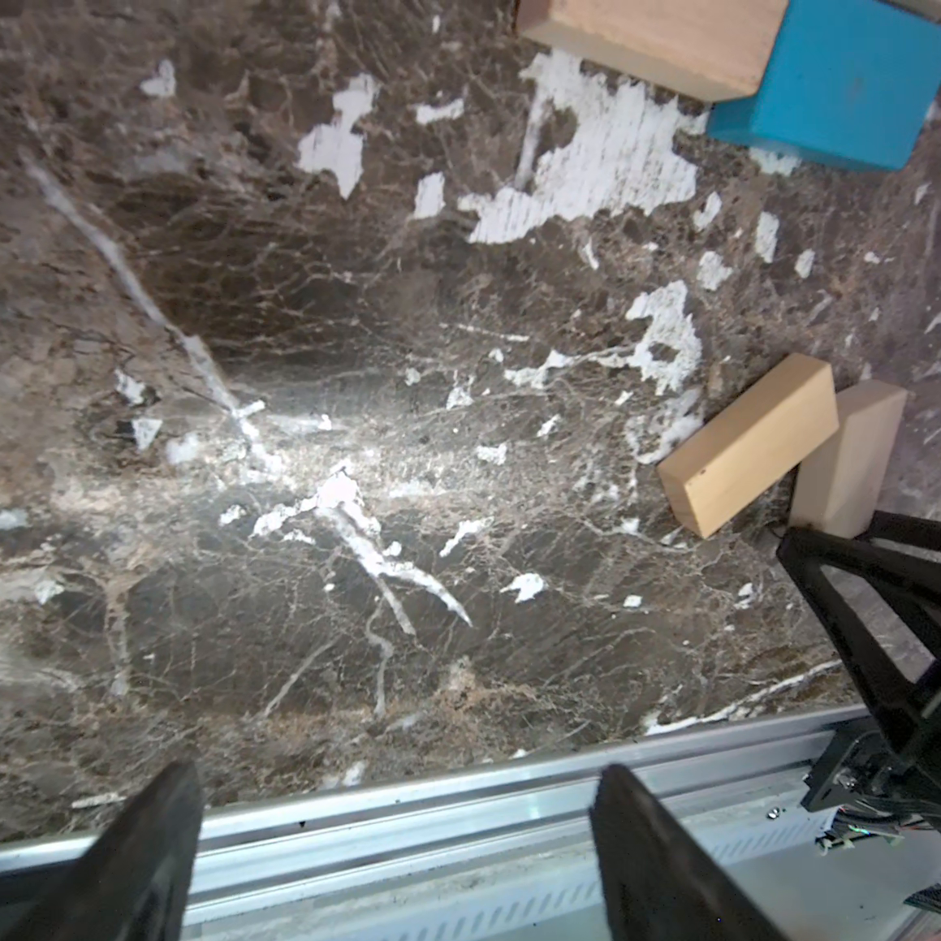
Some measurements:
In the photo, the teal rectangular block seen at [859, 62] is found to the right of the gripper.
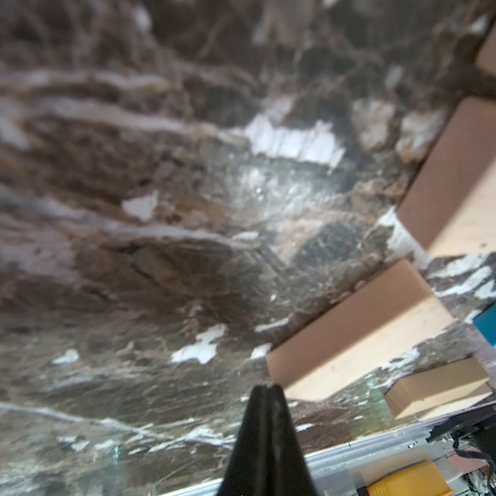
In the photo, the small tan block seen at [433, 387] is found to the right of the gripper.
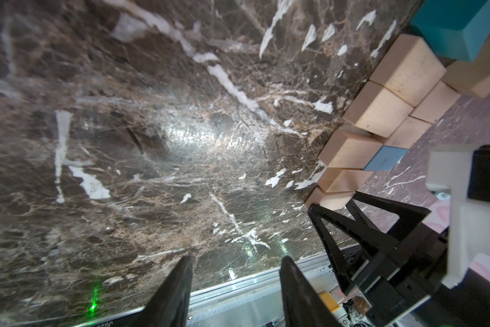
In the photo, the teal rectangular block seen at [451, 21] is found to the right of the gripper.
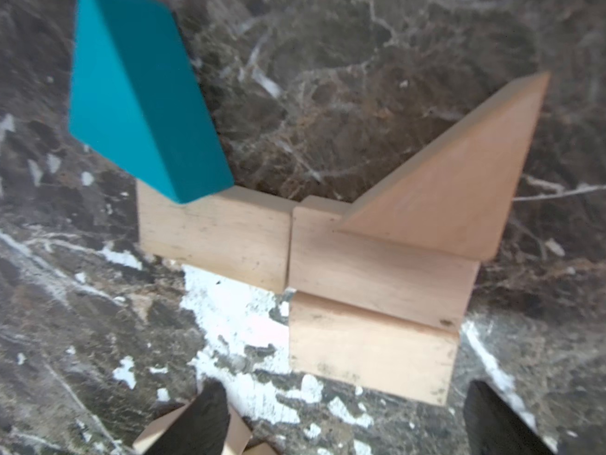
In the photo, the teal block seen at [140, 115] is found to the left of the gripper.
